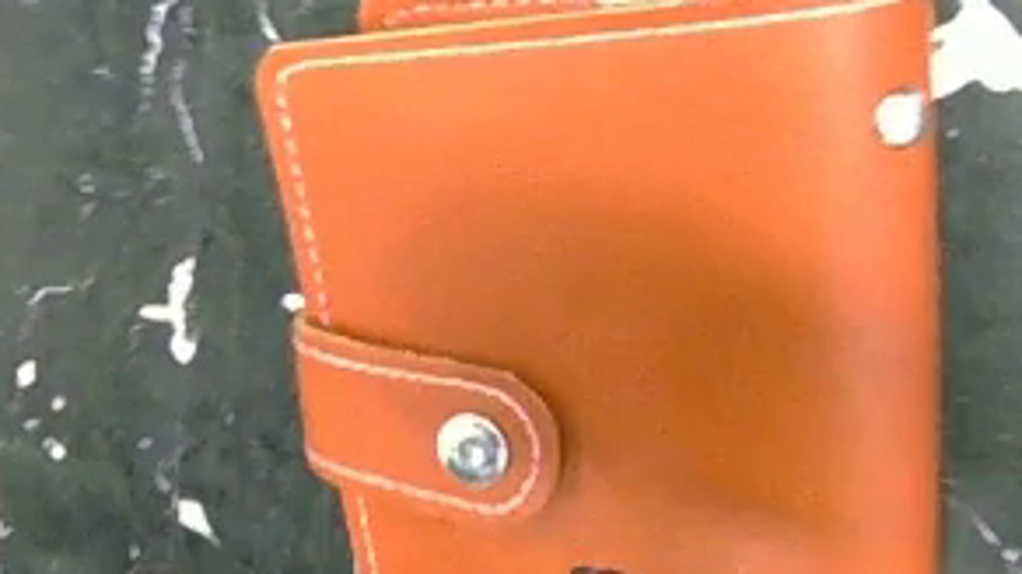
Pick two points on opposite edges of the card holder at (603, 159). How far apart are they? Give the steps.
Actual size ≈ 8.1 cm
Edge pixels: (298, 387), (934, 366)
Size in pixels = √((934 − 298)² + (387 − 366)²) = 636 px
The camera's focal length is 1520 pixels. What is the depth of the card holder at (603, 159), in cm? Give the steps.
Depth = focal length × actual size ÷ size in pixels = 1520 × 8.1 ÷ 636 = 19.4 cm
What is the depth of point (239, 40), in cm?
20.4
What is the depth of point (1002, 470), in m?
0.192
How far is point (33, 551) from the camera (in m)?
0.255
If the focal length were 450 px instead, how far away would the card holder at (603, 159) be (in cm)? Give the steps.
Depth = focal length × actual size ÷ size in pixels = 450 × 8.1 ÷ 636 = 5.7 cm
